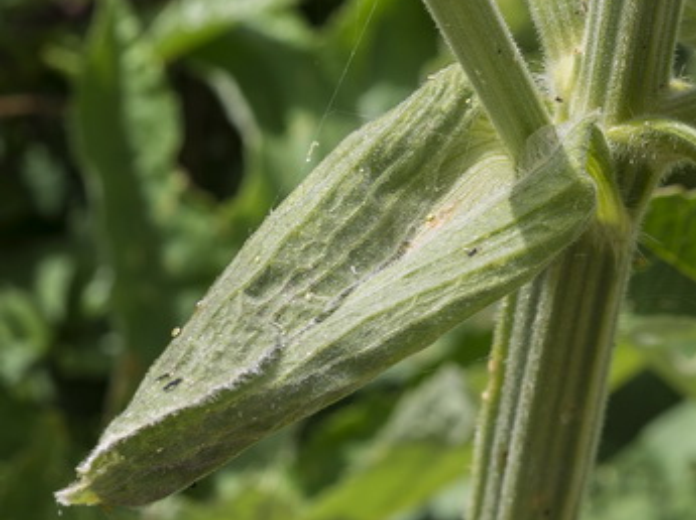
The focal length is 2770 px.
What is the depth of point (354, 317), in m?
0.312
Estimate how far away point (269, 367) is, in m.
0.309
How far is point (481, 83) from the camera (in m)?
0.334
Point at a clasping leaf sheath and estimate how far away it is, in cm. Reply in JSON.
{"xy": [348, 283], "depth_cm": 32.1}
